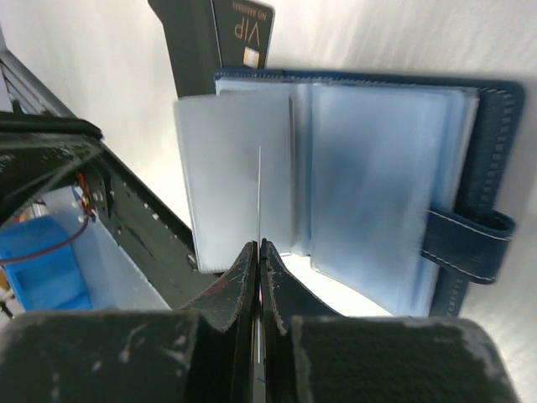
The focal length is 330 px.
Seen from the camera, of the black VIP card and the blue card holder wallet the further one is the black VIP card.
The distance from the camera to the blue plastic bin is 65.5 cm.
